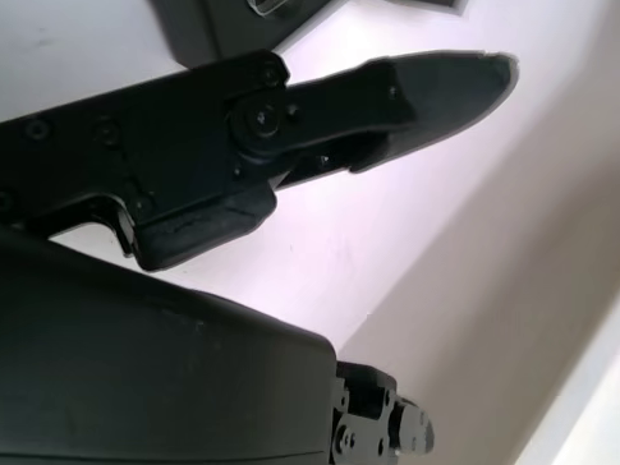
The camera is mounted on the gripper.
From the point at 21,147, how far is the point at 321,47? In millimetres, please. 262
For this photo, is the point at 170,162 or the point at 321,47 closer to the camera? point at 170,162
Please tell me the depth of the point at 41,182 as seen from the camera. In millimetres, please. 72
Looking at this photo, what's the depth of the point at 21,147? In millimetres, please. 70
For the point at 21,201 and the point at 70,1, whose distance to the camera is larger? point at 70,1
